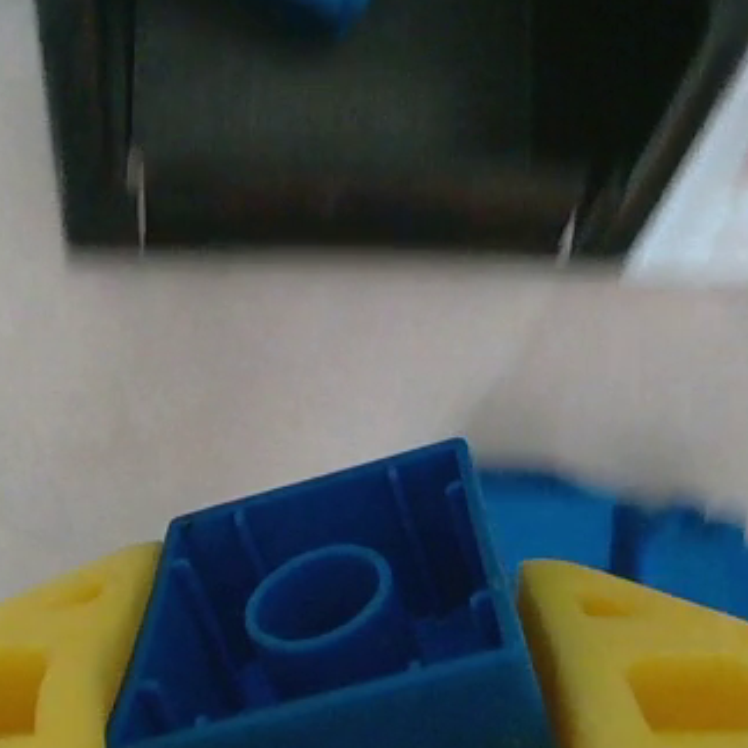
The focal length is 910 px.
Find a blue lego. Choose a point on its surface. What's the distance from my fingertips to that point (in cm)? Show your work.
Where the fingertips would meet: at (350, 611), depth ≈ 9.3 cm
Blue lego: at (334, 668), depth ≈ 7.0 cm
Forward = object depth - fingertip depth = 7.0 - 9.3 = -2.3 cm
Right of the fingertips ≈ -0.1 cm
Down from the fingertips ≈ -0.4 cm
Distance = sqrt(forward^2 + right^2 + down^2) = sqrt((-2.3)^2 + (-0.1)^2 + (-0.4)^2) = 2.3 cm
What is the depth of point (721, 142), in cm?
17.5
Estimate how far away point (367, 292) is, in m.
0.222
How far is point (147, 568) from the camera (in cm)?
8.5
